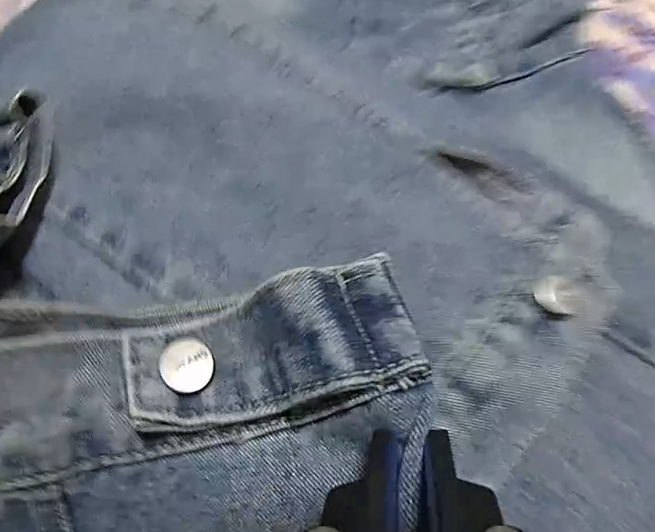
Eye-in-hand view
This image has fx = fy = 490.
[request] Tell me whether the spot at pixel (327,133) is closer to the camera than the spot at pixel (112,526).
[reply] No.
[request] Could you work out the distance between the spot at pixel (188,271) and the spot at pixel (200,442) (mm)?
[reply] About 77 millimetres.
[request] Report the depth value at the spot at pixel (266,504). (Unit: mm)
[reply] Depth: 120 millimetres.
